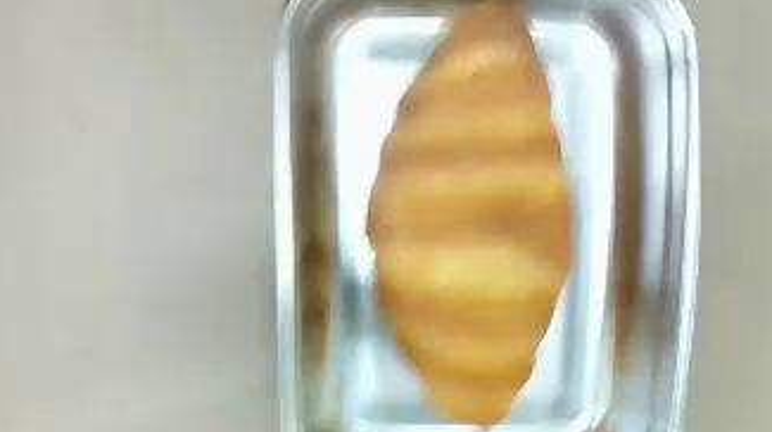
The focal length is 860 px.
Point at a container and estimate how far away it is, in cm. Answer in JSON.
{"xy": [661, 252], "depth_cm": 26.0}
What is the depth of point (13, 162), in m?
0.308
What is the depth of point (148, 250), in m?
0.313
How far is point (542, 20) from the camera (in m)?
0.273
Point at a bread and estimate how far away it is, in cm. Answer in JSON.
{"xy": [471, 217], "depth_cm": 25.6}
